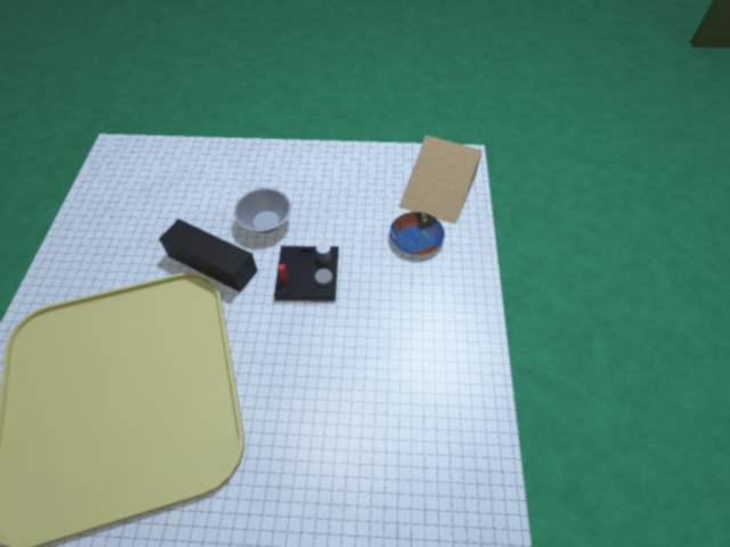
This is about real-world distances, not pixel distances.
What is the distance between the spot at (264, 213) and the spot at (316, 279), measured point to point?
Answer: 172 millimeters
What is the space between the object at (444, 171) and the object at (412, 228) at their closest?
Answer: 14 millimeters
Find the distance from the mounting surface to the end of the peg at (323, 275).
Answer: 8 millimeters
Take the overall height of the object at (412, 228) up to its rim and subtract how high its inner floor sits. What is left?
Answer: 10 millimeters
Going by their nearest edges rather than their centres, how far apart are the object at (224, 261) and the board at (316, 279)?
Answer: 32 millimeters
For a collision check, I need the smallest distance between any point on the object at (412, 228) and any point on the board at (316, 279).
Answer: 81 millimeters
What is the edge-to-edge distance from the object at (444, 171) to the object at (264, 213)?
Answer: 176 millimeters
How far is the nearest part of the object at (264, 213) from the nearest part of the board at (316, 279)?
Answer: 28 millimeters
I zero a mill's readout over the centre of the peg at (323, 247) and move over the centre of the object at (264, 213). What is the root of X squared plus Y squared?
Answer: 128 millimeters
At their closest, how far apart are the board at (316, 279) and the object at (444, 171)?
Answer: 131 millimeters
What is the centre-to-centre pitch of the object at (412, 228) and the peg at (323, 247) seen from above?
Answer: 150 millimeters
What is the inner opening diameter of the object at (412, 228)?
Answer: 84 millimeters
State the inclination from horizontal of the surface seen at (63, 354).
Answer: 0°
